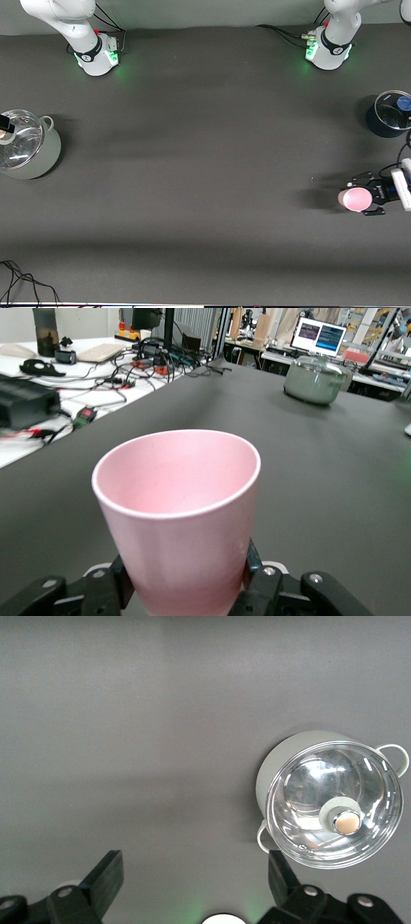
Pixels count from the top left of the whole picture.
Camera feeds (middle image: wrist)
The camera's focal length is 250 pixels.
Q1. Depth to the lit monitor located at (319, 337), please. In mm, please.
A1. Maybe 2715 millimeters.

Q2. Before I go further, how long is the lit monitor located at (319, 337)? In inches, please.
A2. Estimated 20.1 inches.

